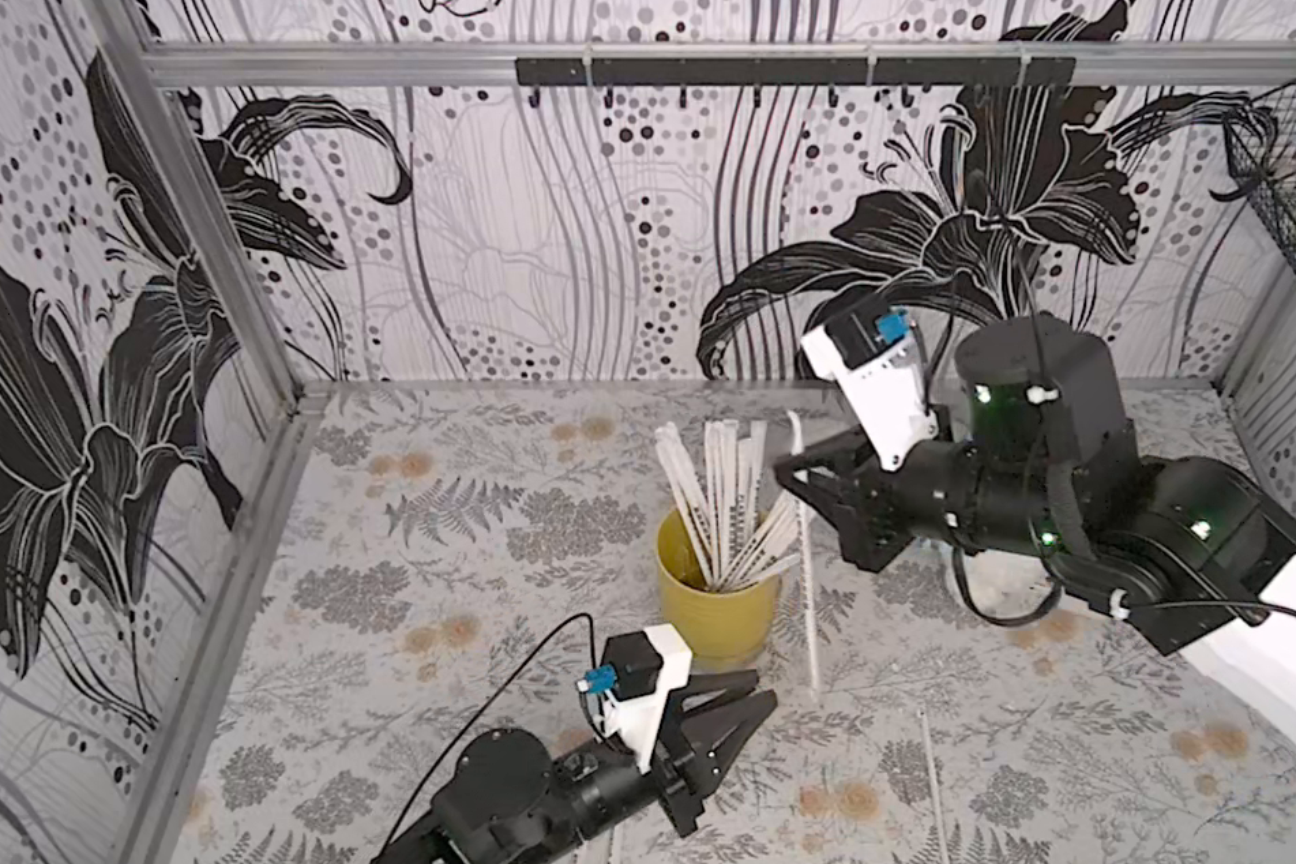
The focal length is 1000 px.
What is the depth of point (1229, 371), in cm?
124.8
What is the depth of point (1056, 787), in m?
0.91
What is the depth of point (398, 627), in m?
1.02
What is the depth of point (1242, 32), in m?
0.94
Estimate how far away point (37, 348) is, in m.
0.82
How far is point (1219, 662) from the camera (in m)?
0.45
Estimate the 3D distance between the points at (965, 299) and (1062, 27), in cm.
32.5
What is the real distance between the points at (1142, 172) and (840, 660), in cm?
61.1
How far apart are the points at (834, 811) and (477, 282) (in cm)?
70.3
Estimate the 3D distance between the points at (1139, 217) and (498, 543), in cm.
79.6
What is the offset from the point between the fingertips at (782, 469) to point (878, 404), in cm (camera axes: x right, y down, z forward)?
4.6, -3.6, -9.8
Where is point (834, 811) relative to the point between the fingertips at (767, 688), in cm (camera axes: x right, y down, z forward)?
7.2, 15.3, 20.0
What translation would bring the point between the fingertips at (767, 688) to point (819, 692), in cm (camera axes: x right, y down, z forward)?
6.6, 6.1, 27.1
